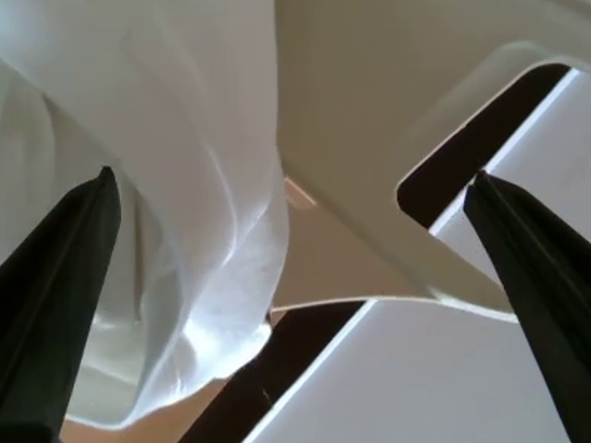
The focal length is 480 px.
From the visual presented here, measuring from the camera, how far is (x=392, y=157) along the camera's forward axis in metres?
0.240

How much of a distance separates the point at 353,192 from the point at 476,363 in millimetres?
481

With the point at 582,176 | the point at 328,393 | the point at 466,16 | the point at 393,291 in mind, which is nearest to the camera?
the point at 393,291

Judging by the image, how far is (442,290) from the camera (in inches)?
7.86

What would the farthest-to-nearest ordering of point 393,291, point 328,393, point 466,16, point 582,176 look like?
point 328,393, point 582,176, point 466,16, point 393,291

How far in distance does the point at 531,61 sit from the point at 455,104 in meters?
0.041

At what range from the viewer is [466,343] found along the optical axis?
637 millimetres

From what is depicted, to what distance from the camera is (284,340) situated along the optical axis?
785 mm

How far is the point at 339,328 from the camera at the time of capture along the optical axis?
2.430 ft

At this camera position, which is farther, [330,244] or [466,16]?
[466,16]

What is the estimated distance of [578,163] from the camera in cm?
61.9

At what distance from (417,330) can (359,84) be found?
0.494m

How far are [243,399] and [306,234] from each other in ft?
2.151

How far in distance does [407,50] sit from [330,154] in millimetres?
76

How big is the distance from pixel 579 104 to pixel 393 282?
0.573 m

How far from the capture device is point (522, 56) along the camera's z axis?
24.4cm

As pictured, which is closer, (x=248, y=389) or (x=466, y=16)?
(x=466, y=16)

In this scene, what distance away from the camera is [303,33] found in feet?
0.940

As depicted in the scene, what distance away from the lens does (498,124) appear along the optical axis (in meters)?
0.688

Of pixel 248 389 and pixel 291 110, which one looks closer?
pixel 291 110

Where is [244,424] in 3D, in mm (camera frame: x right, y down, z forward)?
(-84, 334, 786)

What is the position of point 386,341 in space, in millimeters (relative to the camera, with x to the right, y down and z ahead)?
(131, 174, 703)

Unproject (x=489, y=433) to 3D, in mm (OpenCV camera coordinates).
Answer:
(232, 254, 591)
